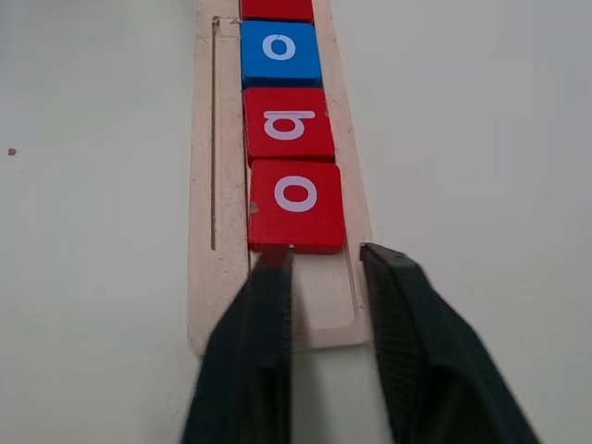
The real-world width of the red block located at <297, 208> is close to 31 millimetres.
In reality, the blue block located at <280, 50> is 32 millimetres wide.
